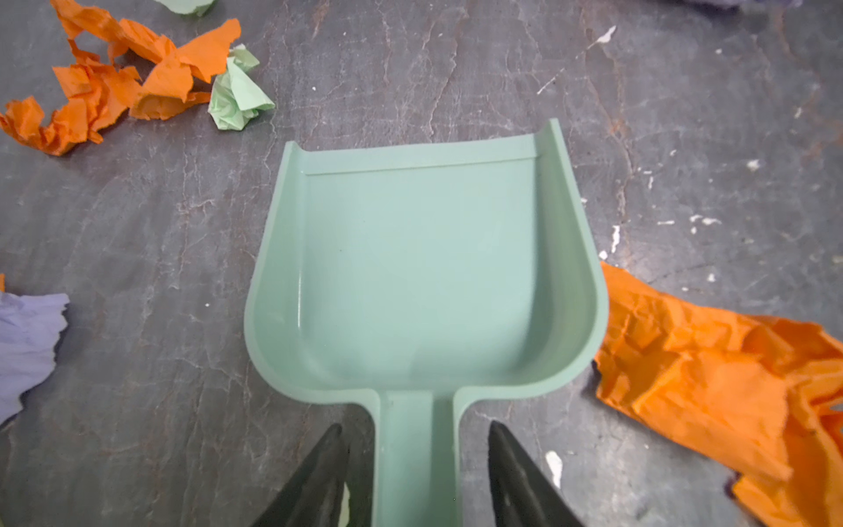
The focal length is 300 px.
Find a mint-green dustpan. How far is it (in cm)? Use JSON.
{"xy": [428, 301], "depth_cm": 13.7}
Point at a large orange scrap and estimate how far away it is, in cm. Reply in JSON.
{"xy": [103, 88], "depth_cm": 19.8}
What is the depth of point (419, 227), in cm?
14.8
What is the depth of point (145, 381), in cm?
14.4
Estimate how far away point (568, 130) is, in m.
0.16
